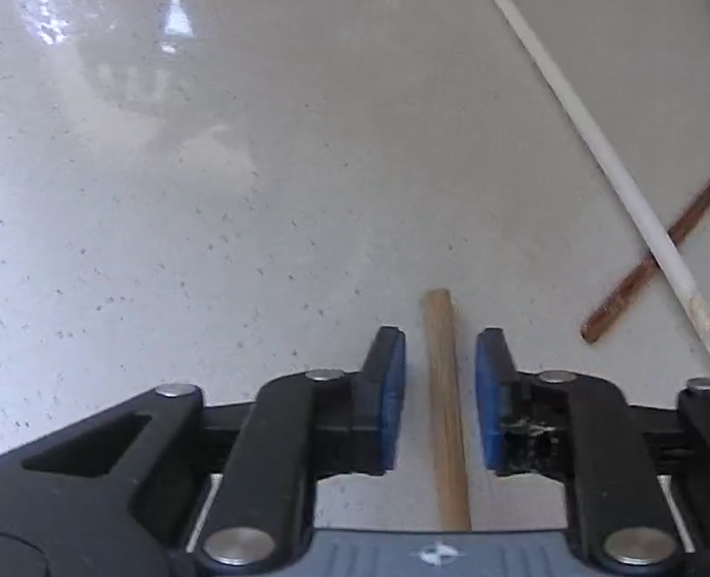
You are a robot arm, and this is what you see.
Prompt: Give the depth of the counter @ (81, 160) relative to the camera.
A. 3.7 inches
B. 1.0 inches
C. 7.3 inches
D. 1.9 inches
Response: C.

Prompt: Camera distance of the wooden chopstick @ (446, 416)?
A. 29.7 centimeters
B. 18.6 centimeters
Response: B.

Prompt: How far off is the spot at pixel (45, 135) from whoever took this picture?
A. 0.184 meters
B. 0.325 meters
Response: A.

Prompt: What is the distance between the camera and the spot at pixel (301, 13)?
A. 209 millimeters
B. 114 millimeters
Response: A.

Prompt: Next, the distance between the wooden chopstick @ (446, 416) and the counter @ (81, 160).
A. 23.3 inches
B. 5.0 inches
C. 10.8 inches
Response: B.

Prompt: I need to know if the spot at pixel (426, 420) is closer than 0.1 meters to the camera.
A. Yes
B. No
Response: B.

